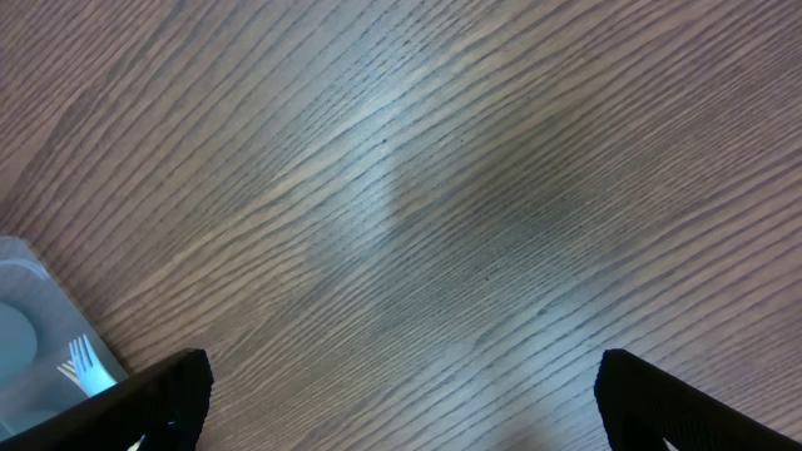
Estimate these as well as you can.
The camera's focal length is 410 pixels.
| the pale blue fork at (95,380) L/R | left |
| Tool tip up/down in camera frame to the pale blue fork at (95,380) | down |
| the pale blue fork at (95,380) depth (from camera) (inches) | 11.9 |
